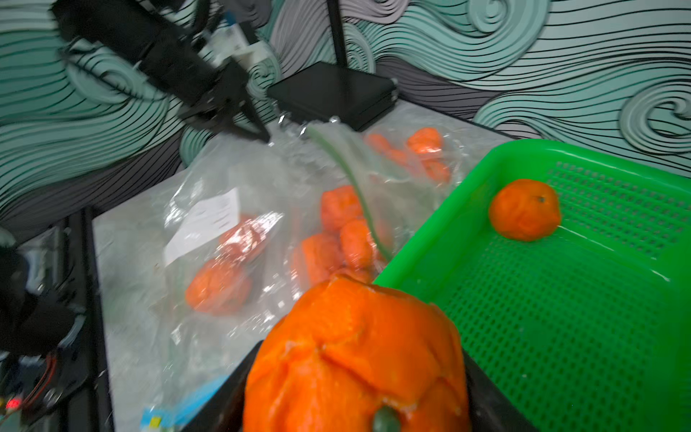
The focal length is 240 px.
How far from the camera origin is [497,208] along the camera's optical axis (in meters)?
0.315

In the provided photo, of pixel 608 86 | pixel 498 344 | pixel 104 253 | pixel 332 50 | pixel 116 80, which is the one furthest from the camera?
pixel 332 50

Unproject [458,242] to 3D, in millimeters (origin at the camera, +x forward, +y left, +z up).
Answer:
(309, -135, -34)

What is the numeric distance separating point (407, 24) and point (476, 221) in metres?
0.495

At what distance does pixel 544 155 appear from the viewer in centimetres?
31.6

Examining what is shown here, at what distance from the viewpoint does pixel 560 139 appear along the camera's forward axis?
0.454 metres

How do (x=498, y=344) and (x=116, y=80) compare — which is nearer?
(x=498, y=344)

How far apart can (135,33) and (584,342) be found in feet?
1.765

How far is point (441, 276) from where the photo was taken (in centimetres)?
30.0

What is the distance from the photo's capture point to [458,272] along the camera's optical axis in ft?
1.047

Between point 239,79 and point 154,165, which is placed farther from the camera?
point 154,165

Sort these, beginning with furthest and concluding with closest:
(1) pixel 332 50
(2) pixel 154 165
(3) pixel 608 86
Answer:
(1) pixel 332 50
(2) pixel 154 165
(3) pixel 608 86

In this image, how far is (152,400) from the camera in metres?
0.277

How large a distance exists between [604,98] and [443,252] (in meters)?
0.374

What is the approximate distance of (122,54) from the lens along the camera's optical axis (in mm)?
241

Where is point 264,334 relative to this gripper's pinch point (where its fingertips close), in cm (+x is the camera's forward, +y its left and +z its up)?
(21.1, 11.1, -9.2)

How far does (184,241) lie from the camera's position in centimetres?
28.1

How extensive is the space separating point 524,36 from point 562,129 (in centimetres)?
16.9

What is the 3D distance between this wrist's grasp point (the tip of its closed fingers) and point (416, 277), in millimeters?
180

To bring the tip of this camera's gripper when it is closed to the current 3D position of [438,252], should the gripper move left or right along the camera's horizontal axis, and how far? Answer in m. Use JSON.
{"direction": "right", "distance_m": 0.098}

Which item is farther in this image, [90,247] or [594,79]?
[90,247]

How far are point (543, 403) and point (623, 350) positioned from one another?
0.105m

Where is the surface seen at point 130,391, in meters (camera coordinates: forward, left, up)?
(0.285, 0.261, -0.195)

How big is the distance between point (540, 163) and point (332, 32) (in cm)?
69.0

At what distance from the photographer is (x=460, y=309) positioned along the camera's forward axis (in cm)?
29.2

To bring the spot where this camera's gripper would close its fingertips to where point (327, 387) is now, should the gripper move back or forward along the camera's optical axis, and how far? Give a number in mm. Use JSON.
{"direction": "back", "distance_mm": 37}

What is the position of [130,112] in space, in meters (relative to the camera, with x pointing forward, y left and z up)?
(0.518, 0.477, 0.202)
